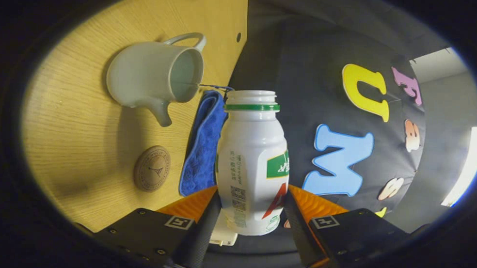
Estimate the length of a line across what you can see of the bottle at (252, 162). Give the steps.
Physical size ≈ 5.1 cm
Edge pixels: (215, 162), (288, 162)
Size in the image = 288 - 215 = 73 px
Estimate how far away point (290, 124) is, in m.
0.55
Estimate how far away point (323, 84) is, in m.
0.54
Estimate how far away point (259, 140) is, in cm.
9.8
